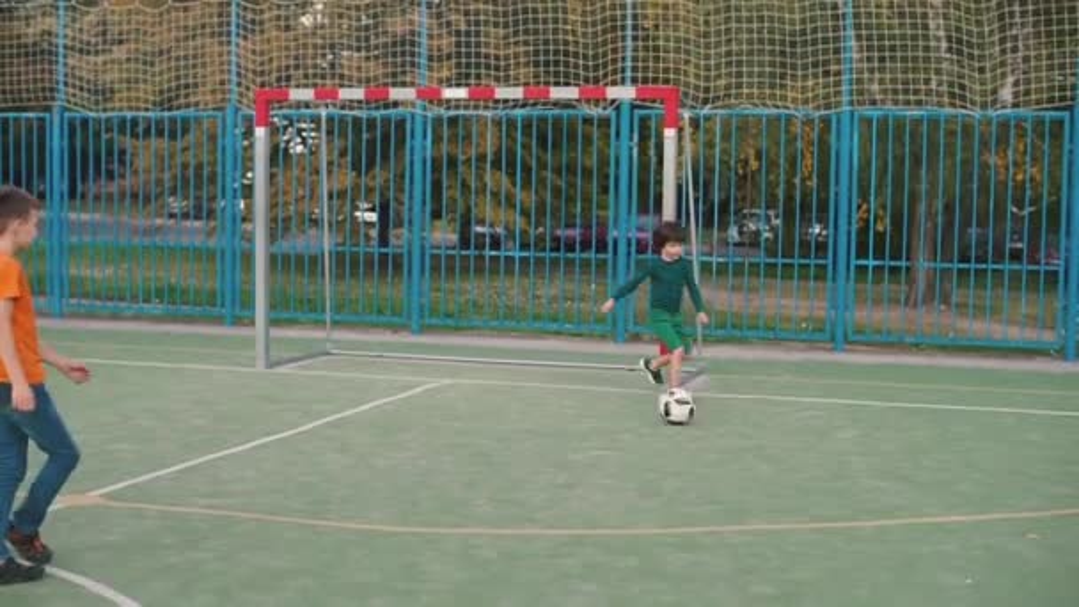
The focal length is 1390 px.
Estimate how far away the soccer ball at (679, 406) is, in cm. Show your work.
Opposite edges: (658, 406), (695, 406)
Physical size ≈ 27.0 cm
Size in the image = 695 − 658 = 37 px
Depth = focal length × physical size / size in the image = 1390 × 27.0 / 37 = 1014.3 cm
